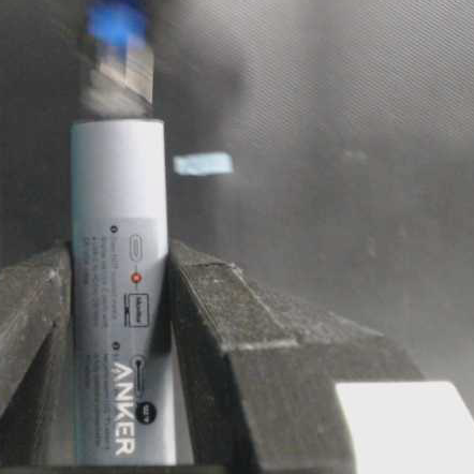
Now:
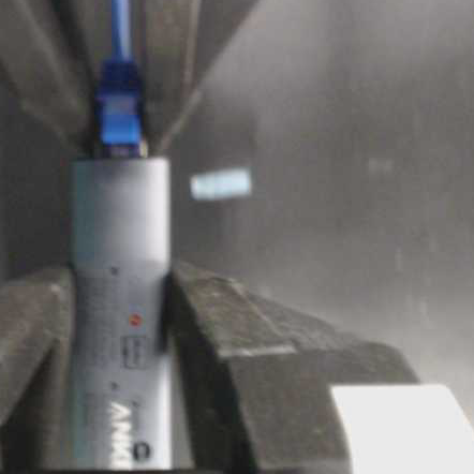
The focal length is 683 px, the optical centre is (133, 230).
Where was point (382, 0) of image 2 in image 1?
out of view
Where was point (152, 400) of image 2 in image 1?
[141, 246]
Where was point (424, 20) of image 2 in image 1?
out of view
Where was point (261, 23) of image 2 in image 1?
out of view
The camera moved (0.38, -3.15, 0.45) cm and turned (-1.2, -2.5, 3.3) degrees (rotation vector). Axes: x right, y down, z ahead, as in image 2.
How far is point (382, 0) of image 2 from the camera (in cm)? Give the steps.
Same point in image 1: out of view, so can't triangulate
Depth ≈ 21.0 cm
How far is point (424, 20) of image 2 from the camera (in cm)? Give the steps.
Same point in image 1: out of view, so can't triangulate
Depth ≈ 21.0 cm
